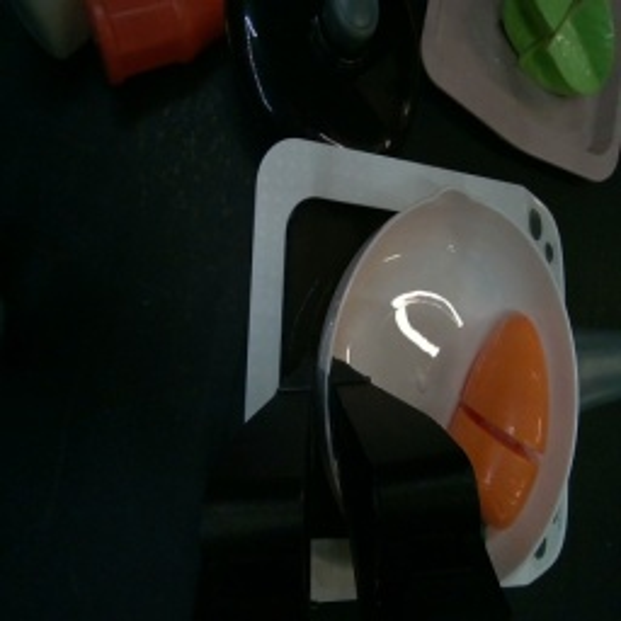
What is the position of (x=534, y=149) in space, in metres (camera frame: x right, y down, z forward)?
(0.124, -0.069, 0.210)

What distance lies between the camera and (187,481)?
0.157 meters

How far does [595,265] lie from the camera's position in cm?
22.0

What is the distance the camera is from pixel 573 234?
0.715 feet

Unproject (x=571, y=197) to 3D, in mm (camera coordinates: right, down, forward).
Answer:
(151, -51, 219)

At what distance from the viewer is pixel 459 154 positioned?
8.01 inches

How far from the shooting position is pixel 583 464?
0.684ft

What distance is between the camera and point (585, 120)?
228 millimetres

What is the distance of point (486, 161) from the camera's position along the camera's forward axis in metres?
0.207

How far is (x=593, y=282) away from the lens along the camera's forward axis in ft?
0.719

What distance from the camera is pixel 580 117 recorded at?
22.7cm
